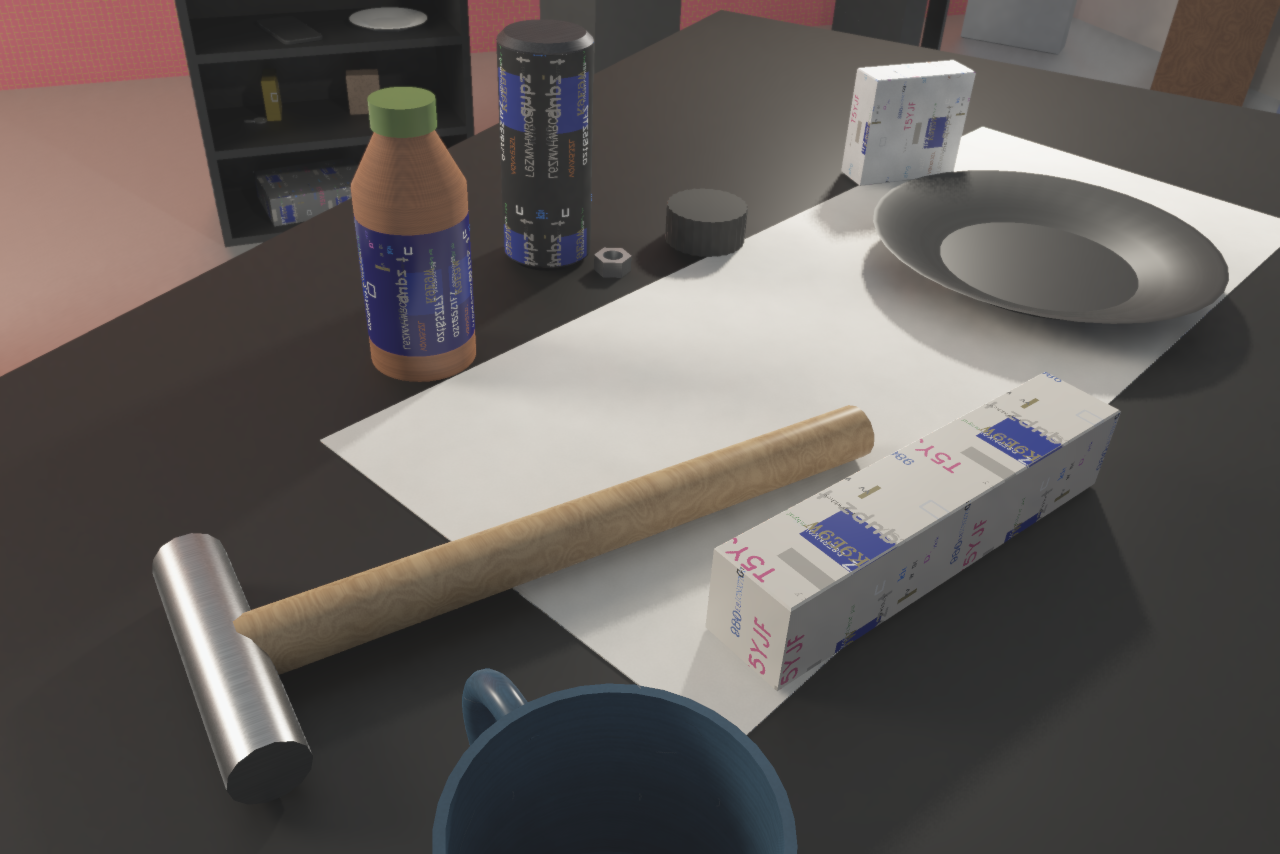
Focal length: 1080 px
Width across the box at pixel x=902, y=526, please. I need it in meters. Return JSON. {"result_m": 0.056}
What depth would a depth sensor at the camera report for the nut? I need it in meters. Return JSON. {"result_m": 0.638}
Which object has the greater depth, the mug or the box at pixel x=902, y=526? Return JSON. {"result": "box"}
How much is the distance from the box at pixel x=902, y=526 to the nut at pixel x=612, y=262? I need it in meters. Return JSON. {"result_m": 0.293}
